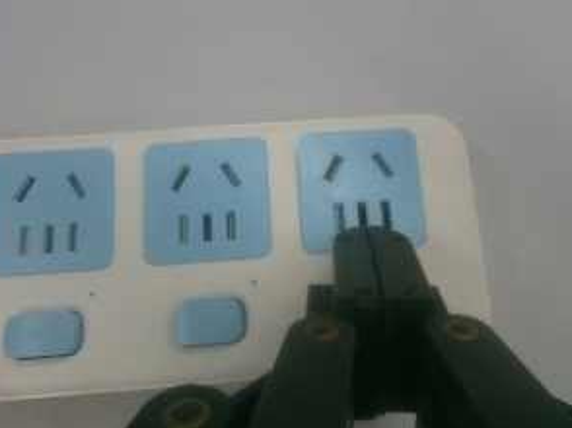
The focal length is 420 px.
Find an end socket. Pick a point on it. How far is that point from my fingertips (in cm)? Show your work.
Where the fingertips would meet: at (363, 258), depth ≈ 11.2 cm
End socket: at (360, 183), depth ≈ 11.8 cm
Ahead = object depth - fingertip depth = 11.8 - 11.2 = 0.6 cm
Right of the fingertips ≈ 0.0 cm
Down from the fingertips ≈ -2.0 cm
Total distance = sqrt(ahead^2 + right^2 + down^2) = sqrt(0.6^2 + 0.0^2 + (-2.0)^2) = 2.1 cm
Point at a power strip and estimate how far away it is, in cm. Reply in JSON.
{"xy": [211, 358], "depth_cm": 10.8}
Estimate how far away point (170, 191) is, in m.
0.115
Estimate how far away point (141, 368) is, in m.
0.107
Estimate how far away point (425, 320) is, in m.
0.077
